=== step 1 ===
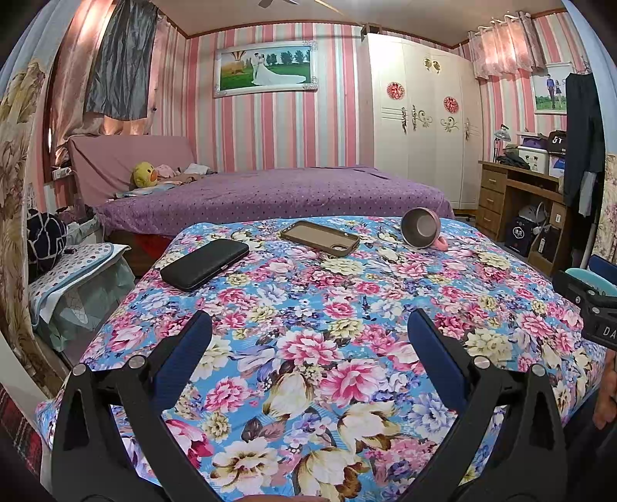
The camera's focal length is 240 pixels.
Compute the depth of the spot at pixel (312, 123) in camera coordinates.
Approximately 107.6 inches.

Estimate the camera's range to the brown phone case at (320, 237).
Approximately 18.6 inches.

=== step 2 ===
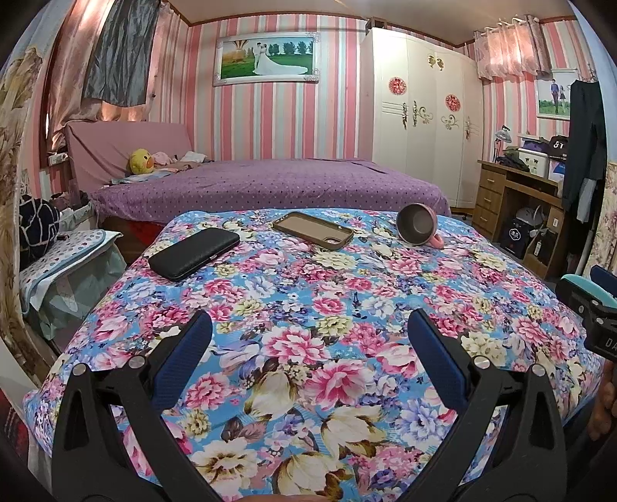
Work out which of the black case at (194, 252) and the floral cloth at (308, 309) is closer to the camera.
The floral cloth.

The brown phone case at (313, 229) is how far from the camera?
Approximately 18.0 inches.

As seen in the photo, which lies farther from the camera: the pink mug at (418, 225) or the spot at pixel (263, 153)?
The spot at pixel (263, 153).

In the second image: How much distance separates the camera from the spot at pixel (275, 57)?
Approximately 90.6 inches.

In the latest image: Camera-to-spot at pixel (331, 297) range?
Approximately 11.2 inches.

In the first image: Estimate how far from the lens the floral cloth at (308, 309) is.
Approximately 11.0 inches.

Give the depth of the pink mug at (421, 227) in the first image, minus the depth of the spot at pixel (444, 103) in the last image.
-64.5 inches.

